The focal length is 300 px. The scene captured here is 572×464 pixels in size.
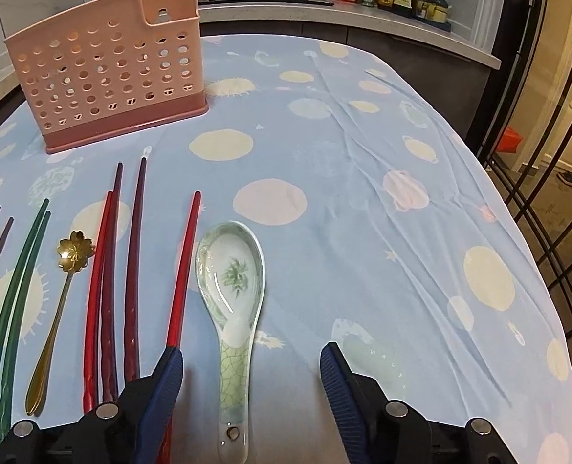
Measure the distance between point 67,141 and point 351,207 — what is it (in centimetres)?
28.3

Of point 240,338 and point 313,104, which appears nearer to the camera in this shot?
point 240,338

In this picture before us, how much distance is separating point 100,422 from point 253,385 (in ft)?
0.27

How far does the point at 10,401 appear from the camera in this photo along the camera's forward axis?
3.77 inches

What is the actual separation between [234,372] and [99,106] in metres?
0.27

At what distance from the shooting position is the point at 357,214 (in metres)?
0.21

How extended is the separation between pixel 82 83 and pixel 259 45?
322 mm

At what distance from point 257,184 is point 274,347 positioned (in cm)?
11.9

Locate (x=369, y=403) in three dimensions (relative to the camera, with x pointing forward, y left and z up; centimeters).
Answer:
(7.7, -2.6, -4.9)

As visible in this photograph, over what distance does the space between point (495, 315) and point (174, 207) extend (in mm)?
233

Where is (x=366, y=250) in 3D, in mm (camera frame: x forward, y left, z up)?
(186, -50, -11)

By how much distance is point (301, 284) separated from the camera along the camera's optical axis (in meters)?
0.17

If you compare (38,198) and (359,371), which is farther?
(38,198)

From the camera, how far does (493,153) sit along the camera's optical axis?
0.88 m

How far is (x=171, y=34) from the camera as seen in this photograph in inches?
8.46

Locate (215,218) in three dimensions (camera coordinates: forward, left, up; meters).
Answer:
(0.193, 0.045, 0.010)

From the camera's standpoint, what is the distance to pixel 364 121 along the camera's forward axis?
301 millimetres

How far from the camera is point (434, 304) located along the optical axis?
165mm

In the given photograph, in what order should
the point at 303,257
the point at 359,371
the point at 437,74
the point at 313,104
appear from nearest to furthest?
the point at 359,371 → the point at 303,257 → the point at 313,104 → the point at 437,74

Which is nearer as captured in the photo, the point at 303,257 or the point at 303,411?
the point at 303,411

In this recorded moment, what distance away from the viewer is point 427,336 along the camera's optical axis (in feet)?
0.49

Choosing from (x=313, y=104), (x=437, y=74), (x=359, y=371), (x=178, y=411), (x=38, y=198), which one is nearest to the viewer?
(x=178, y=411)

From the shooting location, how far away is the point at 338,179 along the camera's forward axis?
0.23m
